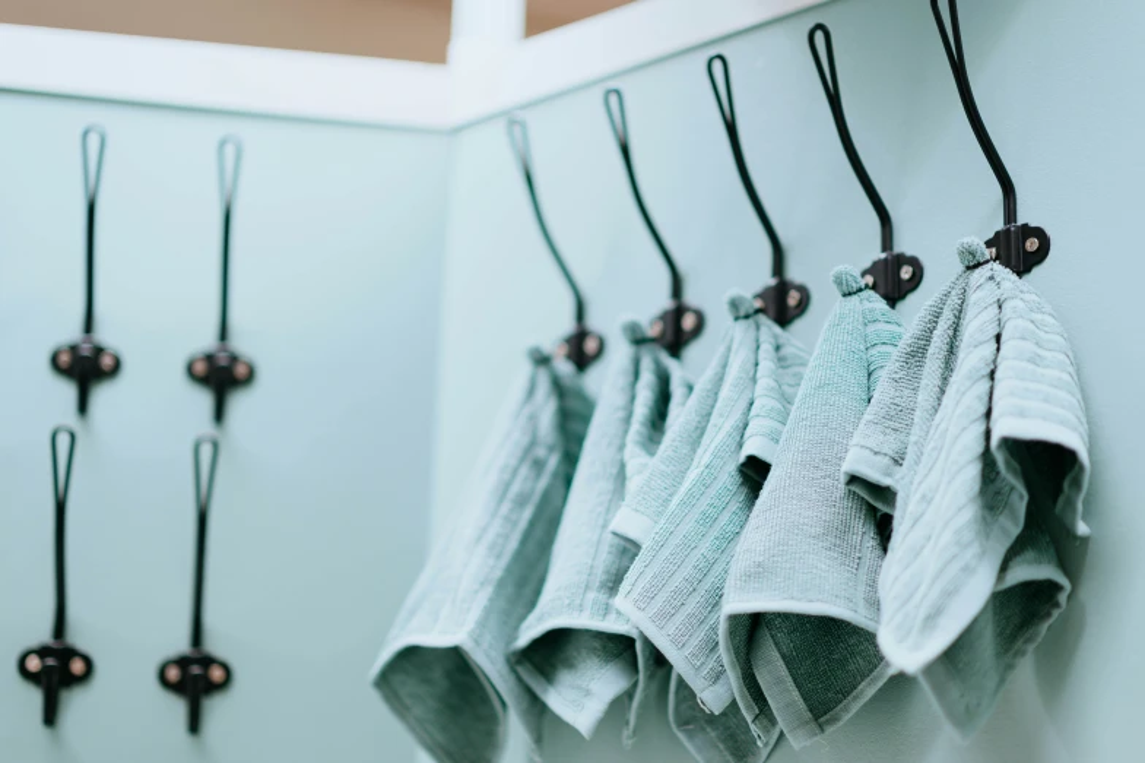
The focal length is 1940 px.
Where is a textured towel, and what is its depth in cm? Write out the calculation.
Pixel: (971, 486)
Opposite edges: (958, 731), (985, 249)
Span in pixels = √((985 - 958)² + (731 - 249)²) = 483 px
Actual span ≈ 21.0 cm
Distance from the camera = focal length × actual span / span in pixels = 1940 × 21.0 / 483 = 84.3 cm
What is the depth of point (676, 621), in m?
0.905
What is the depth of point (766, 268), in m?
1.052
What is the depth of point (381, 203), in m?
1.232
